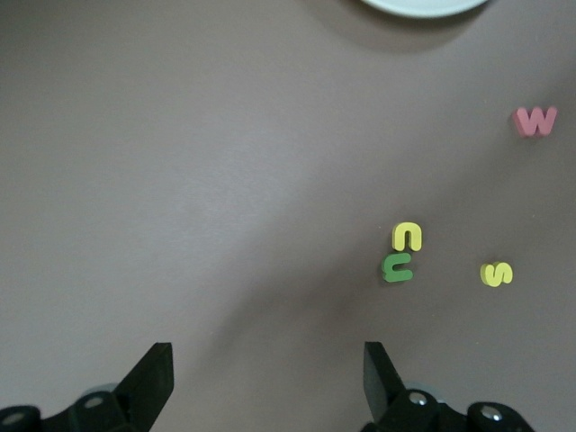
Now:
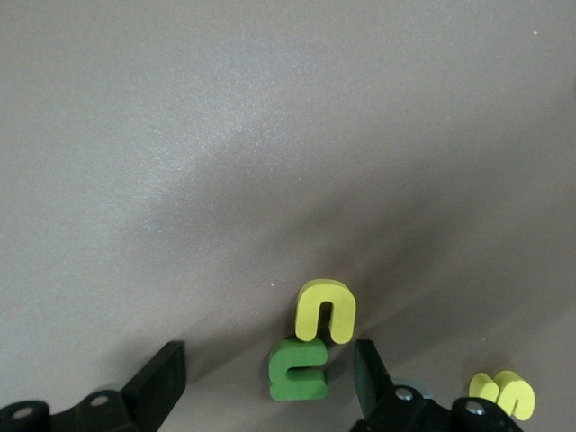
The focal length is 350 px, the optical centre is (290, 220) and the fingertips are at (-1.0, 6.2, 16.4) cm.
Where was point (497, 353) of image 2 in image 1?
[491, 252]
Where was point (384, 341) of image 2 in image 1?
[436, 251]
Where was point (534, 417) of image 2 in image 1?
[513, 281]
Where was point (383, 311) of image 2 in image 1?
[434, 235]
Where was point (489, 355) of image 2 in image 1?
[487, 254]
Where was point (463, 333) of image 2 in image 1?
[473, 244]
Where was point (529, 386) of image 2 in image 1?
[508, 265]
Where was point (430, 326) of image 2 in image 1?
[457, 241]
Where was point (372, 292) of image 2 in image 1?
[427, 226]
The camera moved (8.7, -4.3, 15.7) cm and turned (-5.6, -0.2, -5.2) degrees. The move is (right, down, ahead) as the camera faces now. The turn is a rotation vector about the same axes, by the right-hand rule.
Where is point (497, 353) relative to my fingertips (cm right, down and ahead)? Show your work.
In image 1: (491, 252)
Lens distortion: small
With the camera's turn undone = (491, 252) rotated by (5.6, 0.2, 5.2) degrees = (489, 236)
Disparity in y = 236 - 353 = -117 px
Pixels from centre = 236 - 220 = 16 px
Depth = (focal length · move down - pixels from centre · move ahead) / disparity = (350 · (-4.3) - 16 · 15.7) / (-117) = (-1505 - 251.2) / (-117) = -1756.2 / (-117) = 15.0 cm
Right of the camera ≈ 9.0 cm
Down from the camera ≈ 5.8 cm
Offset = (right, down, depth) - fingertips = (9.0, 5.8, 15.0) - (-1.0, 6.2, 16.4) = (10.0, -0.4, -1.4) cm
Is that point where the fingertips would close? no
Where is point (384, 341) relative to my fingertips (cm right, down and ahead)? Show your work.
In image 1: (436, 251)
Lens distortion: small
With the camera's turn undone = (436, 251) rotated by (5.6, 0.2, 5.2) degrees = (435, 230)
Disparity in y = 230 - 341 = -111 px
Pixels from centre = 230 - 220 = 10 px
Depth = (focal length · move down - pixels from centre · move ahead) / disparity = (350 · (-4.3) - 10 · 15.7) / (-111) = (-1505 - 157) / (-111) = -1662 / (-111) = 15.0 cm
Right of the camera = (x - centre x) · depth / focal length = (384 - 290) · 15.0 / 350 = 4.0 cm
Down from the camera = (y - centre y) · depth / focal length = (341 - 220) · 15.0 / 350 = 5.2 cm
Offset = (right, down, depth) - fingertips = (4.0, 5.2, 15.0) - (-1.0, 6.2, 16.4) = (5.0, -1.0, -1.4) cm
Is that point where the fingertips would close? no
